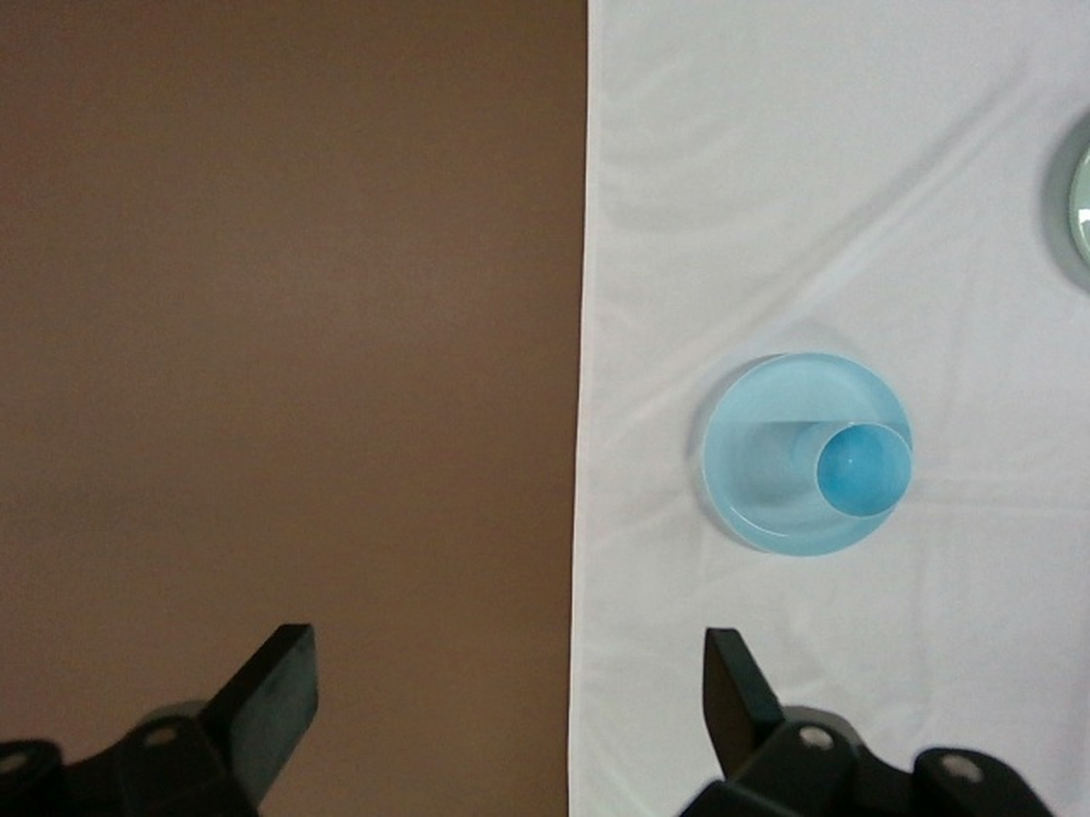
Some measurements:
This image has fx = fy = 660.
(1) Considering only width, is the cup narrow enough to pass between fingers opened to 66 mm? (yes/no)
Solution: no
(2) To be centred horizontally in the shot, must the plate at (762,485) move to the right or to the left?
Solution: left
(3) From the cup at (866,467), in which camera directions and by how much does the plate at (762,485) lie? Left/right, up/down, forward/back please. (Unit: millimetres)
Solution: left: 69 mm; down: 21 mm; forward: 55 mm
